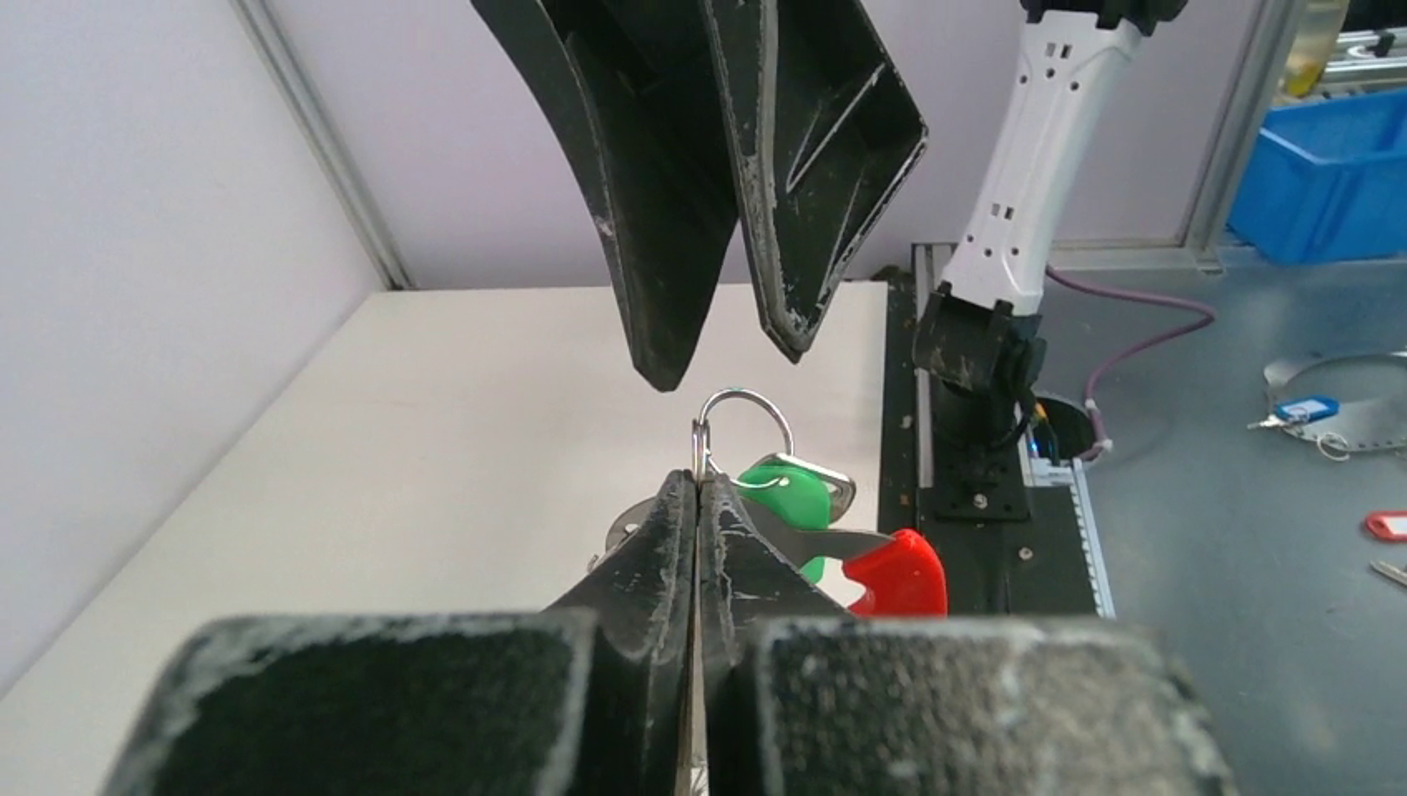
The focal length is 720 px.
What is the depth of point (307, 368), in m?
0.882
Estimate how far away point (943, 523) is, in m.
0.566
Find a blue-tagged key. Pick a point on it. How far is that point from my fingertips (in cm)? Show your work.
Where the fingertips would meet: pixel (699, 485), depth: about 14.9 cm
Blue-tagged key: pixel (1306, 410), depth: about 58.0 cm
Ahead = object depth - fingertip depth = 58.0 - 14.9 = 43.1 cm
Right of the fingertips: about 49.4 cm
Down from the fingertips: about -1.0 cm
Straight-line distance = sqrt(ahead^2 + right^2 + down^2) = sqrt(43.1^2 + 49.4^2 + (-1.0)^2) = 65.6 cm
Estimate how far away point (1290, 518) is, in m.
0.520
